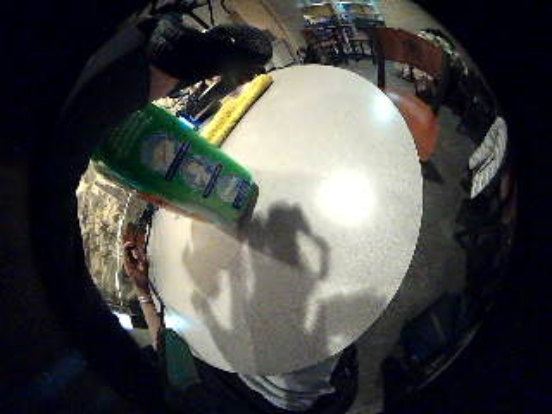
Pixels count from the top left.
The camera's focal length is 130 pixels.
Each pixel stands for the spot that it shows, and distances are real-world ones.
direct distance the spot at 295,133–the spot at 309,188	7.6cm
direct distance the spot at 249,269–the spot at 268,211	5.6cm
direct distance the spot at 280,135–the spot at 230,245	14.1cm
the spot at 288,190 depth estimate	11.7cm
